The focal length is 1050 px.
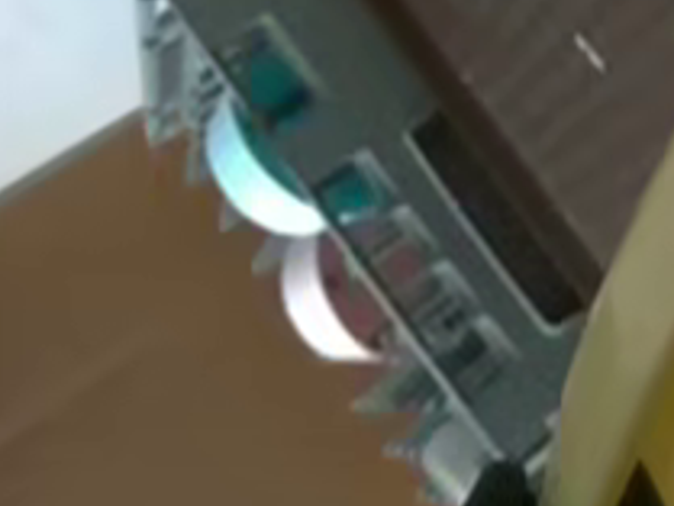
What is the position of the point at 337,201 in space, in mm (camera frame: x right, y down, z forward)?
(3, -30, 607)

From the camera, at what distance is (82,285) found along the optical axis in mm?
1242

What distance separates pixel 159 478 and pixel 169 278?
0.715 feet

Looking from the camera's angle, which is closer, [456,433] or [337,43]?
[337,43]

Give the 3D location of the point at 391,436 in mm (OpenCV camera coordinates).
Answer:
(69, 210, 1241)

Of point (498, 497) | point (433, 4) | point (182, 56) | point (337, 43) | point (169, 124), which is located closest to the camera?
point (498, 497)

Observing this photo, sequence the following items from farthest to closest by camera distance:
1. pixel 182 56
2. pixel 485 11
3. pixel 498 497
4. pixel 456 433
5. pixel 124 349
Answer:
pixel 124 349 → pixel 182 56 → pixel 456 433 → pixel 485 11 → pixel 498 497

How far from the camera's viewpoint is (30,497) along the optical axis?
3.947 feet

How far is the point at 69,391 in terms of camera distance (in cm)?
122.3

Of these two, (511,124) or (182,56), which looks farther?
(182,56)

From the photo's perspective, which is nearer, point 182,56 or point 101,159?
point 182,56

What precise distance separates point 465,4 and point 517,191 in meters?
0.133

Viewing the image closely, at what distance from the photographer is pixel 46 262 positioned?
124.2cm

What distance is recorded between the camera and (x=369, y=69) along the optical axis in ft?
2.008

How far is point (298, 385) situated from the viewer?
125.1 centimetres

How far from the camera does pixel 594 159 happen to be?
0.490m

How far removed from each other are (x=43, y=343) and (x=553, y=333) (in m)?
0.759

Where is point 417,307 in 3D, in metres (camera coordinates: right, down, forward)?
(0.048, 0.031, 0.602)

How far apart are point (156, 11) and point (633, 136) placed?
37.3cm

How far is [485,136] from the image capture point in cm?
58.8

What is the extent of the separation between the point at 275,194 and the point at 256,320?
64.6cm

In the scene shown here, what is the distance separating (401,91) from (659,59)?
238 mm

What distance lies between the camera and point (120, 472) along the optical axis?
1217mm
